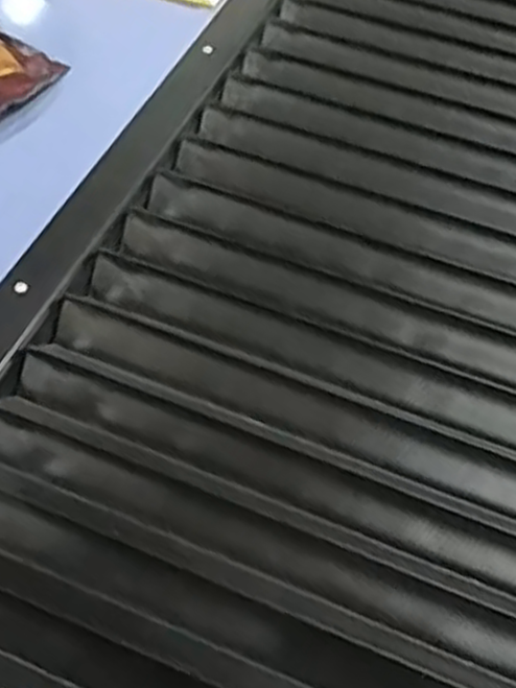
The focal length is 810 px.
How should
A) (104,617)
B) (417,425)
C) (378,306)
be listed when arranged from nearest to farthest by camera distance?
(104,617), (417,425), (378,306)

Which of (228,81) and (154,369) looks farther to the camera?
(228,81)

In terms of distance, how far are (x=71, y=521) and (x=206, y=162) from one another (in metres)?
0.289

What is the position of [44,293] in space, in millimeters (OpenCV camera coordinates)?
(-135, -31, 511)

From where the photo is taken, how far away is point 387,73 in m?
0.670

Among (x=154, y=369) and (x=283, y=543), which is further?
(x=154, y=369)

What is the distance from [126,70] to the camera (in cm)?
65.6

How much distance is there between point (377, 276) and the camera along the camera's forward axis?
0.531 meters

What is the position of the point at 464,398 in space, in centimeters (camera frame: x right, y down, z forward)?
(12.2, 3.3, 48.6)

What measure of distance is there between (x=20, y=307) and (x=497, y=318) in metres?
0.298

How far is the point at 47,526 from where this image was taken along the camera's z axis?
42.3cm

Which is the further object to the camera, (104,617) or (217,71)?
(217,71)

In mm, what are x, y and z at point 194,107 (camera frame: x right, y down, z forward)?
(-49, -181, 636)

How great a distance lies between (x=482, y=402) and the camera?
484mm

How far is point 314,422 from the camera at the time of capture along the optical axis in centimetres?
47.0

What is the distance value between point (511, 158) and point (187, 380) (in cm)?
30.3

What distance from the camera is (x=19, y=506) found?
0.428 metres

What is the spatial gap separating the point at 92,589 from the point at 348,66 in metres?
0.468

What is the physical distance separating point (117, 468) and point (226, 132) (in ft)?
0.958

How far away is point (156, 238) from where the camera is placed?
0.550 metres

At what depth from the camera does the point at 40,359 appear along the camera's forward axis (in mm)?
482

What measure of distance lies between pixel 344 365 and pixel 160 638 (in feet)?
0.655

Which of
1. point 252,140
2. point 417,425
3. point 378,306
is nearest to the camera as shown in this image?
point 417,425
